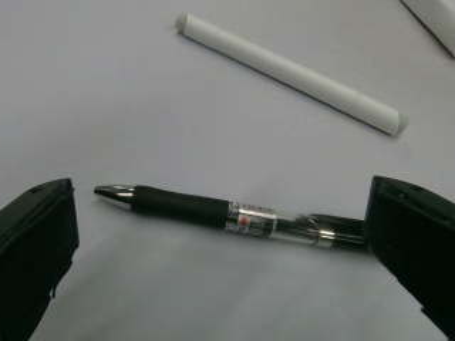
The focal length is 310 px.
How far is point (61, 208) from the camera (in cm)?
7.6
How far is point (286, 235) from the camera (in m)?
0.123
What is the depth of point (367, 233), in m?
0.086
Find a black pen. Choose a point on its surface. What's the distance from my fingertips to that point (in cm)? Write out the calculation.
Where the fingertips would meet: pixel (215, 188), depth ≈ 11.2 cm
Black pen: pixel (326, 230), depth ≈ 12.4 cm
Forward = object depth − fingertip depth = 12.4 − 11.2 = 1.2 cm
Right of the fingertips ≈ 4.6 cm
Down from the fingertips ≈ 1.8 cm
Total distance = √(forward² + right² + down²) = √(1.2² + 4.6² + 1.8²) = 5.1 cm
